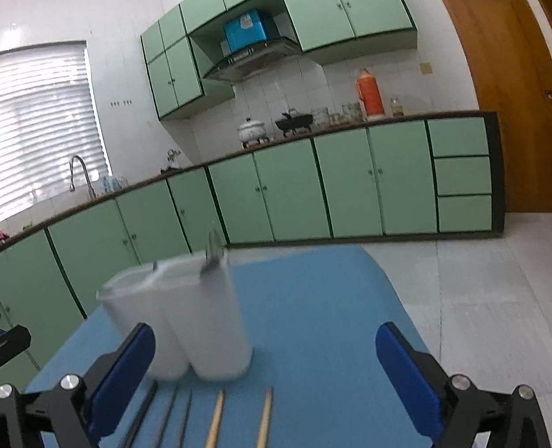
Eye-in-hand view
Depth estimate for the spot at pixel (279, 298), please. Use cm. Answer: The spot at pixel (279, 298) lies at roughly 39.0 centimetres from the camera.
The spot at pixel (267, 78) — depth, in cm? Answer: In camera coordinates, the spot at pixel (267, 78) has a depth of 219.7 centimetres.
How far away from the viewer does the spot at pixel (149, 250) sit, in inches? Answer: Seen from the camera, the spot at pixel (149, 250) lies at a depth of 64.2 inches.
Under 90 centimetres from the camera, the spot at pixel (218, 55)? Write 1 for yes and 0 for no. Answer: 0
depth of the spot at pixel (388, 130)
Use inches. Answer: The camera sees the spot at pixel (388, 130) at a depth of 56.7 inches.
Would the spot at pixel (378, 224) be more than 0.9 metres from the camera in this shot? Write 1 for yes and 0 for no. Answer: 1
